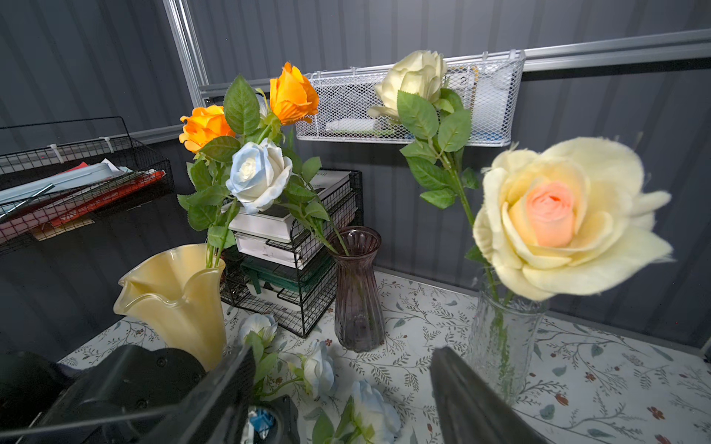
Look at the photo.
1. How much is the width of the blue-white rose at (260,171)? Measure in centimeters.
7.3 centimeters
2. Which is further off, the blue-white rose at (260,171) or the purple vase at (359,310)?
the purple vase
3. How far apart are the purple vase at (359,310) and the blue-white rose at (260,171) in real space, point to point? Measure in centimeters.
28.3 centimeters
